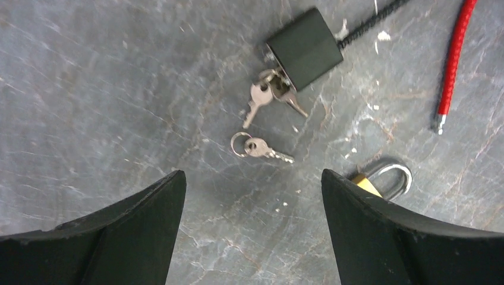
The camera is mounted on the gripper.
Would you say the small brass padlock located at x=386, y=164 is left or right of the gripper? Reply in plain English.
In the photo, the small brass padlock located at x=386, y=164 is found to the right of the gripper.
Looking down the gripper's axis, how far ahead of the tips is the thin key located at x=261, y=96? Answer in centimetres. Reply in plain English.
Projected onto the approach axis, the distance from the fingertips to the thin key located at x=261, y=96 comes to 4.0 centimetres.
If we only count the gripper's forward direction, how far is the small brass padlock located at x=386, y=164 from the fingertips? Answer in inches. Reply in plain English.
The along-axis distance from the fingertips to the small brass padlock located at x=386, y=164 works out to 0.8 inches.
